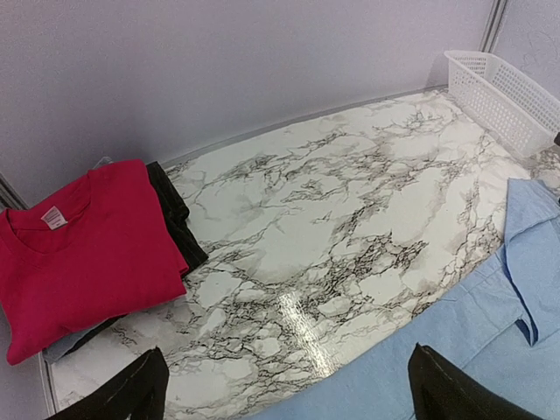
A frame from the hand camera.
To set a sponge in the same half of the image as the pale tag at x=53, y=218, should the robot put it in the left or right half?
left
If you cut the picture in two and binned the half with the pale tag at x=53, y=218, which half, right or left, did you bin?
left
After flipping this image so left swaps with right, is the cloth at x=74, y=276 on the left or right?
right
